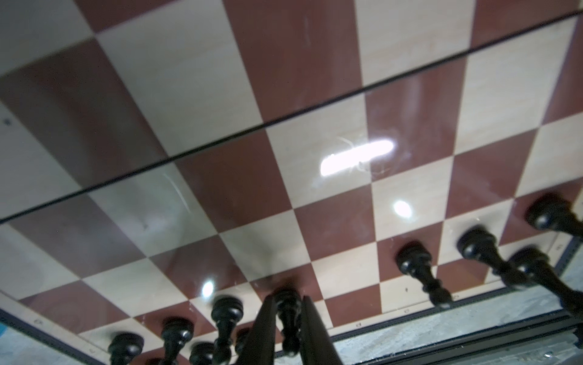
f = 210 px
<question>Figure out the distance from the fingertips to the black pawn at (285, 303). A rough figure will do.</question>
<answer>7 mm</answer>
